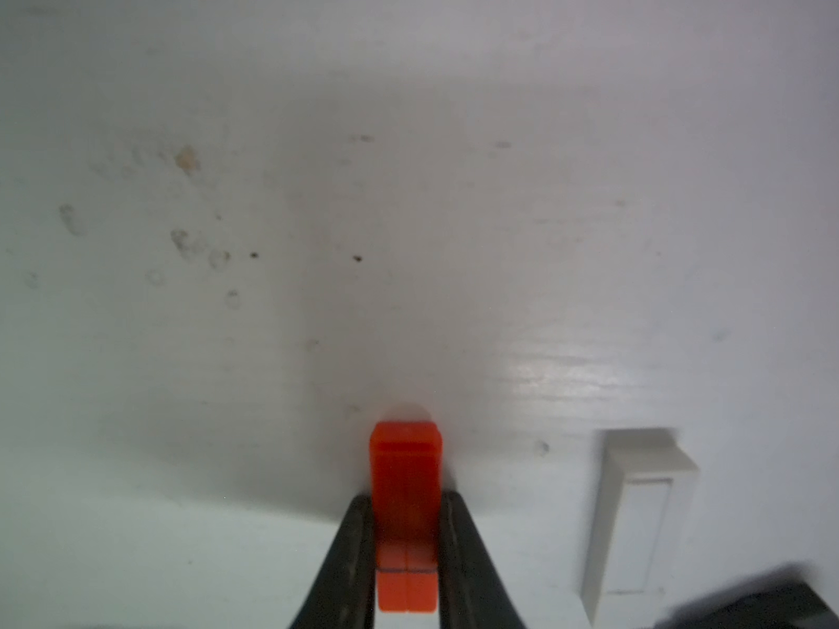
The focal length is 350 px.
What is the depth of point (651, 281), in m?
0.07
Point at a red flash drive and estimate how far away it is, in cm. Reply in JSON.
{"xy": [404, 442], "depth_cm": 7.5}
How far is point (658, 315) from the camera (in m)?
0.07
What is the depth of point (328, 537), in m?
0.09
